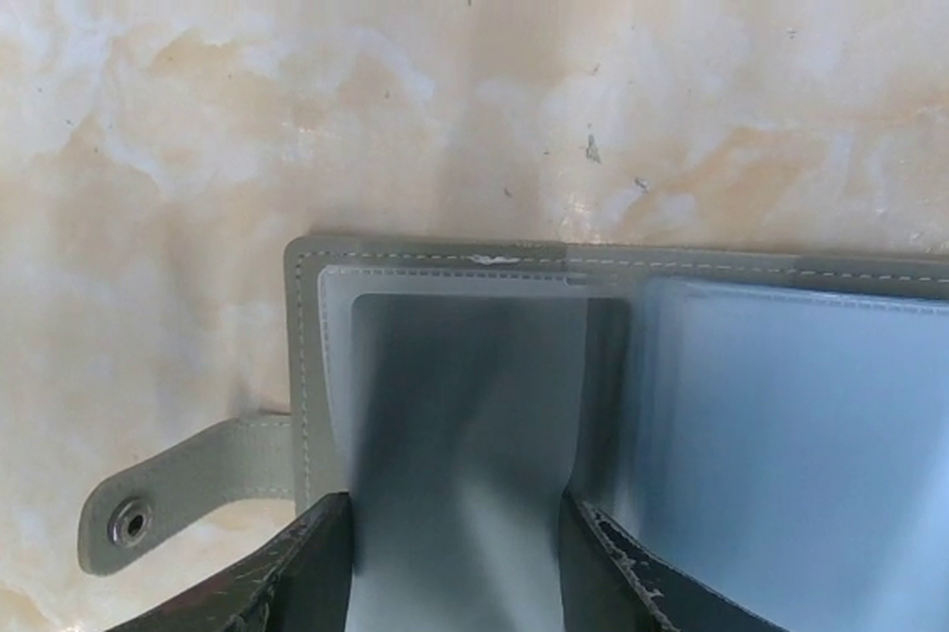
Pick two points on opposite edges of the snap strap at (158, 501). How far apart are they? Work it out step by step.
Actual size ≈ 4.8 cm
Endpoints: (80, 535), (291, 445)
Size in pixels = √((291 − 80)² + (535 − 445)²) = 229 px
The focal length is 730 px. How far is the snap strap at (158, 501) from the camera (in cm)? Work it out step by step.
Depth = focal length × actual size ÷ size in pixels = 730 × 4.8 ÷ 229 = 15.3 cm
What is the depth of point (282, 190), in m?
0.155
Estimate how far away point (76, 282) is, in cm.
17.3
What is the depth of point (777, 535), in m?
0.134
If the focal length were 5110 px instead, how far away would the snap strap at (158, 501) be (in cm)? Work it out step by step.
Depth = focal length × actual size ÷ size in pixels = 5110 × 4.8 ÷ 229 = 107.1 cm
